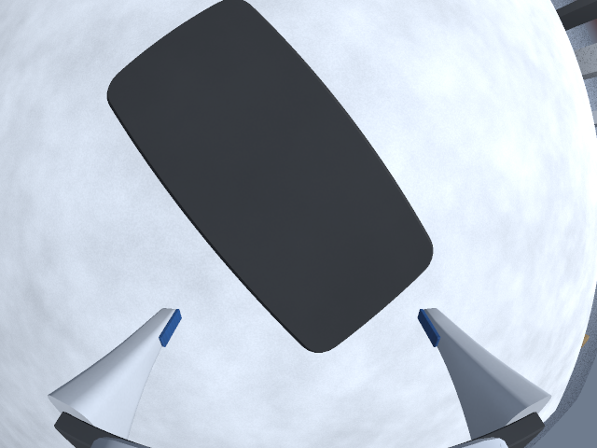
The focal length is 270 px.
1. To grab the phone, do I steer left or right?
left
2. Does the surface at (239, 160) lie on the left-hand or right-hand side of the gripper?
left
3. wrist cam says up or down from the tool axis for the phone?
up
4. Where does the surface at (396, 409) sit laterally compared with the fingertips? (Unit: cm) Roughly is fine. Count left as positive.
-6
5. Looking at the image, is the surface at (467, 33) situated on the gripper's left or right?
right
6. if the hand moves 4 centimeters straight ahead, does it still fall short of the surface at (239, 160)
Return a boolean.
False
7. To center the gripper's aim on the surface at (467, 33), which vertical direction in the camera picture?
up
